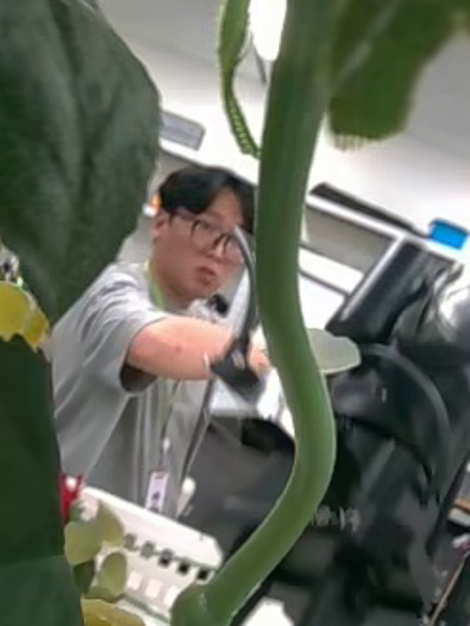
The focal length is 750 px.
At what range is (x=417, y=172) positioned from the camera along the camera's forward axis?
6057 millimetres

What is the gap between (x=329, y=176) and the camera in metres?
6.119

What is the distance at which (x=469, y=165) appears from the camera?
19.775 feet

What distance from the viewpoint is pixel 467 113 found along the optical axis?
17.123 ft

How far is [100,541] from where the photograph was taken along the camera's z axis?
0.819 metres

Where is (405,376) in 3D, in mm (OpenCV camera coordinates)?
(88, 34, 393)

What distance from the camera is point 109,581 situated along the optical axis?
0.822m

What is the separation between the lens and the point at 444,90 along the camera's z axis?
5033mm

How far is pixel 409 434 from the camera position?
0.375 m

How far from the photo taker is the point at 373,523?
0.338 metres

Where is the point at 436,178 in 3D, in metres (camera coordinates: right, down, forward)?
(1.585, -1.060, 6.039)
